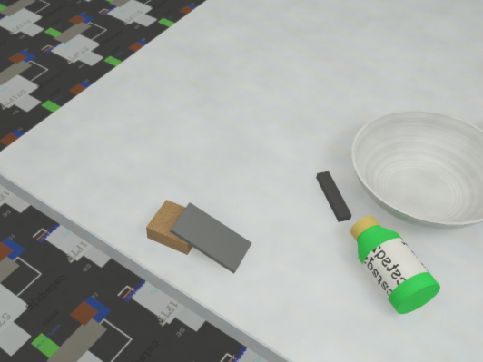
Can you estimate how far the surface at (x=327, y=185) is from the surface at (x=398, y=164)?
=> about 4.0 inches
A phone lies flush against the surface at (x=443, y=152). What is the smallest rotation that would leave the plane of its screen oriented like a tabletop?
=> about 42°
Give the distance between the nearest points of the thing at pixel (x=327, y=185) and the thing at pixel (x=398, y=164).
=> about 1.0 inches
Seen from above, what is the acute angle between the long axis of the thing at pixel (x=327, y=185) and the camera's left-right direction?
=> about 74°
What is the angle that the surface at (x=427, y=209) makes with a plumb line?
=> about 90°
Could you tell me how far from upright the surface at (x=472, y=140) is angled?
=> about 27°
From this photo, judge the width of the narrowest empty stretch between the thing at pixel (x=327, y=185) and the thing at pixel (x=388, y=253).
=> about 1.0 inches
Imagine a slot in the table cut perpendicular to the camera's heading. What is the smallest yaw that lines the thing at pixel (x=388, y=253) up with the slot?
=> about 64°
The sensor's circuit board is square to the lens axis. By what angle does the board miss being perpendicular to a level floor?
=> about 47°
